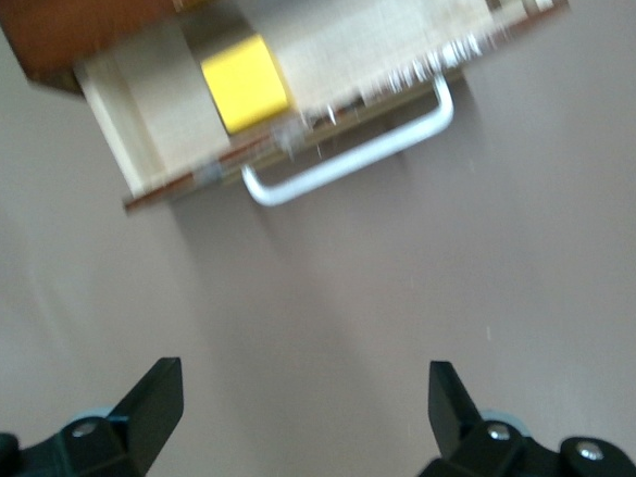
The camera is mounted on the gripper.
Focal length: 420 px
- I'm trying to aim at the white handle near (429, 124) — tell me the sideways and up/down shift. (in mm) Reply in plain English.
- The move is 79 millimeters right and 111 millimeters up.
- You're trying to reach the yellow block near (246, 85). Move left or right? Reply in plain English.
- Confirmed: left.
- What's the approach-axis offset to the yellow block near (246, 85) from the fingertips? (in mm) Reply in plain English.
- 149 millimeters or so.
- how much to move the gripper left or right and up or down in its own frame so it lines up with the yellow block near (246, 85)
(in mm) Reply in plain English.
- Aligning the claw with the yellow block near (246, 85) in gripper coordinates takes 52 millimeters left and 137 millimeters up.
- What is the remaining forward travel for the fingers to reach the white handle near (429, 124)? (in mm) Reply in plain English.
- Roughly 155 millimeters ahead of the tips.
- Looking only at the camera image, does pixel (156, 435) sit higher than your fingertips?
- No.
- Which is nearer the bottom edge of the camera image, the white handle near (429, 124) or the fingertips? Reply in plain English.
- The fingertips are closer to the bottom edge than the white handle near (429, 124).
